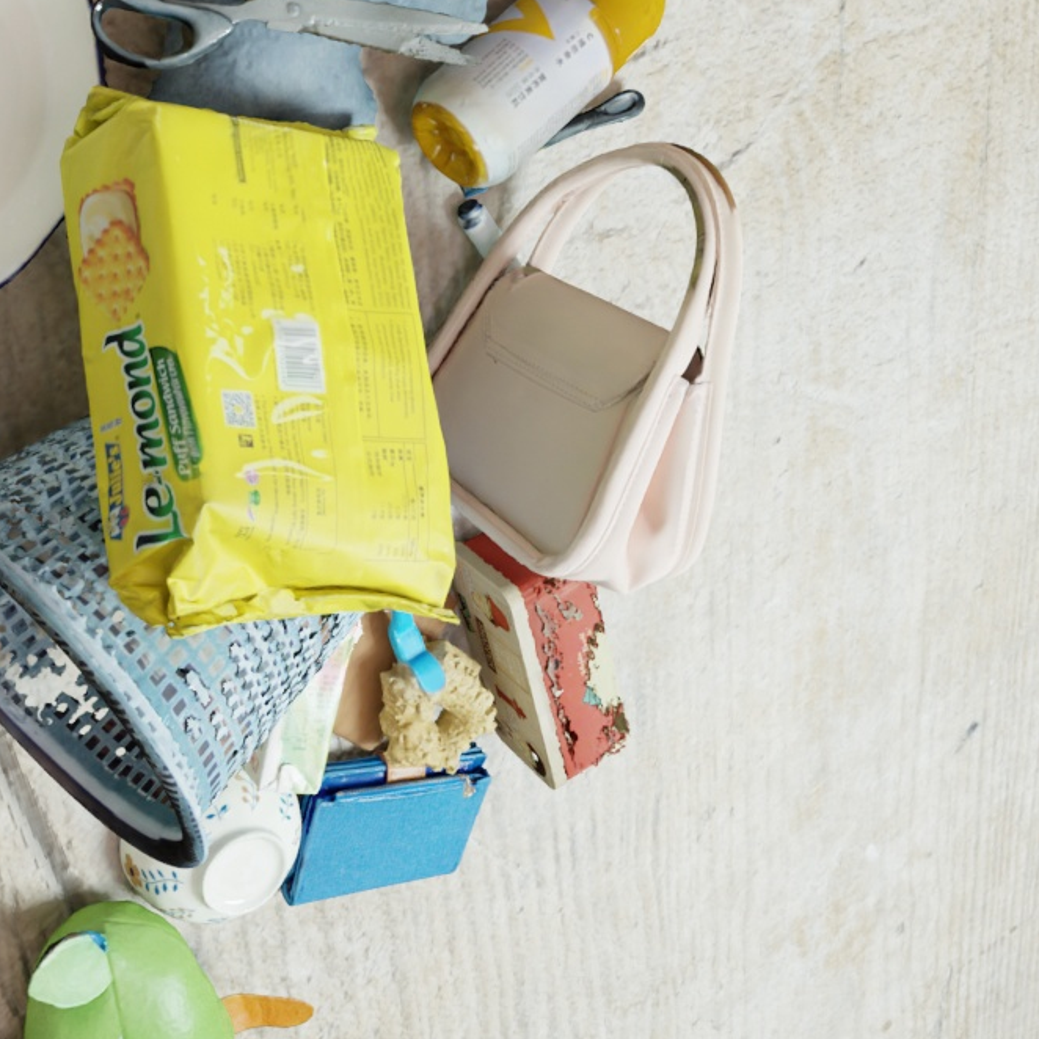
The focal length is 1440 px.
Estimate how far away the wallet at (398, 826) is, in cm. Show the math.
Edge pixels: (301, 810), (489, 784)
True size ≈ 12.5 cm
Size in pixels = sqrt((489 - 301)^2 + (810 - 784)^2) = 190 px
Distance = focal length * true size / size in pixels = 1440 * 12.5 / 190 = 94.7 cm
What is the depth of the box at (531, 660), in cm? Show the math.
Edge pixels: (491, 539), (551, 787)
True size ≈ 16.5 cm
Size in pixels = sqrt((551 - 491)^2 + (787 - 539)^2) = 255 px
Distance = focal length * true size / size in pixels = 1440 * 16.5 / 255 = 93.2 cm
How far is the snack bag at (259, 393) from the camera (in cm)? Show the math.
Edge pixels: (218, 111), (274, 620)
True size ≈ 22.3 cm
Size in pixels = sqrt((274 - 218)^2 + (620 - 111)^2) = 512 px
Distance = focal length * true size / size in pixels = 1440 * 22.3 / 512 = 62.7 cm
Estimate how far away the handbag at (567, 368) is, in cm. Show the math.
Edge pixels: (615, 149), (615, 589)
True size ≈ 24.3 cm
Size in pixels = 589 - 149 = 440 px
Distance = focal length * true size / size in pixels = 1440 * 24.3 / 440 = 79.5 cm
